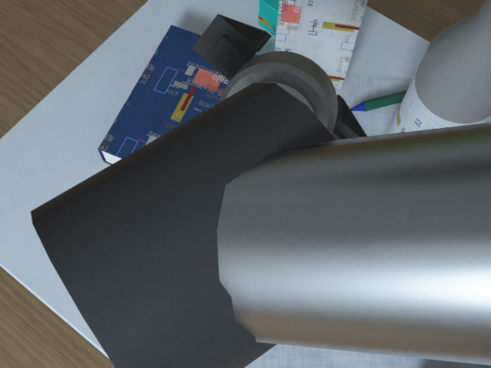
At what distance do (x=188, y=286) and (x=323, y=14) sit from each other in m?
0.47

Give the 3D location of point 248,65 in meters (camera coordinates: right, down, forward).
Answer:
(0.002, -0.065, 0.319)

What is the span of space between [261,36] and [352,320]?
0.26 m

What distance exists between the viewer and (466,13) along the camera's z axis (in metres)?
1.66

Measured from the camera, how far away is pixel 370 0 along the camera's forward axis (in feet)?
5.50

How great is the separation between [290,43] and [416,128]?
17.4cm

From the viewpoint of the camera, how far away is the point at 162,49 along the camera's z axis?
0.67 m

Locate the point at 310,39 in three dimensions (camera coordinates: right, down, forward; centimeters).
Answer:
(6.8, -15.3, 61.8)

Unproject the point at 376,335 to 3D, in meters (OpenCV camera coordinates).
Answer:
(0.035, 0.040, 0.155)

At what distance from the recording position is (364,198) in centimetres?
15.2

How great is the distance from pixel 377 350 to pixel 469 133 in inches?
2.53

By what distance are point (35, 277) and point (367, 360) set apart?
0.34 metres

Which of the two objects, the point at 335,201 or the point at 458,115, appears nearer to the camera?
the point at 335,201

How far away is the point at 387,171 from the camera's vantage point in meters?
0.15

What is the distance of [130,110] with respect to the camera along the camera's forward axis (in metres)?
0.64

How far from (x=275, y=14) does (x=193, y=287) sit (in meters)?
0.57

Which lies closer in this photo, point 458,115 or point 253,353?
point 253,353

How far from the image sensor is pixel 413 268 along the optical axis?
0.464ft

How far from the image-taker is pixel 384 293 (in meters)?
0.15

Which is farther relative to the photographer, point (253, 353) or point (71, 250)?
point (253, 353)

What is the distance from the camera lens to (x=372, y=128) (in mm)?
671

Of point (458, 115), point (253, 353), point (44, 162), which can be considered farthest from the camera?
point (44, 162)

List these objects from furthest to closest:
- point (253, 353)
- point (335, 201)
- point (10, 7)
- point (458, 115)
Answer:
point (10, 7)
point (458, 115)
point (253, 353)
point (335, 201)
